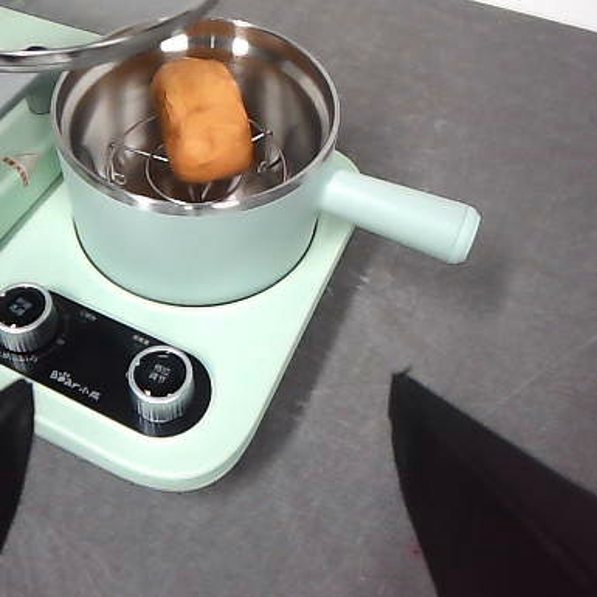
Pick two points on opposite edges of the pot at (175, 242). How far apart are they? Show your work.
True span ≈ 15.3 cm
Opposite edges: (240, 22), (284, 275)
Apparent span = √((284 - 240)² + (275 - 22)²) = 257 px
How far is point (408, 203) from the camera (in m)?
0.36
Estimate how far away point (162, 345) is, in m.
0.38
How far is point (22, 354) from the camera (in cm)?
37.3
